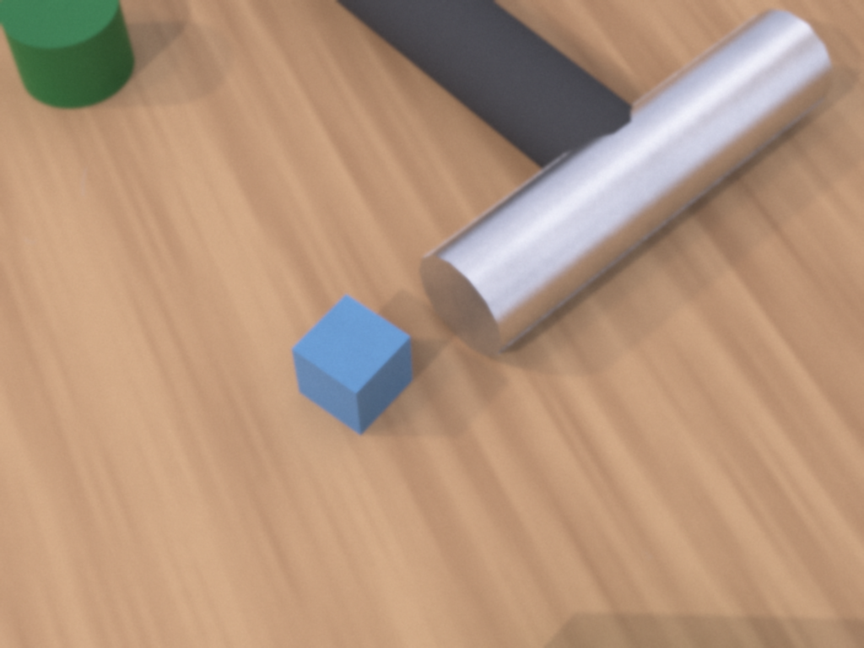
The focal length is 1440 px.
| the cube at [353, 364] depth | 0.30m |
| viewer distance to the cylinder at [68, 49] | 0.35m |
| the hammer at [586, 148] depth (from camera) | 0.33m |
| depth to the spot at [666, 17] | 0.38m |
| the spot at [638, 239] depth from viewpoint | 0.33m |
